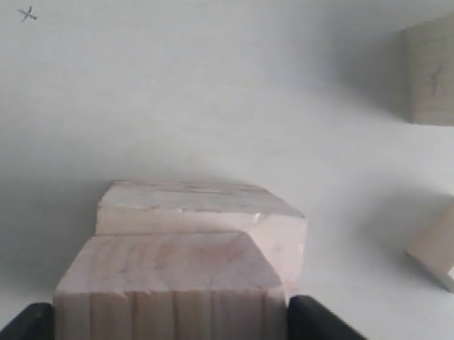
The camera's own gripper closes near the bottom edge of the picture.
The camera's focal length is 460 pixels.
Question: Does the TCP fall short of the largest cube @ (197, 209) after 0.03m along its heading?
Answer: yep

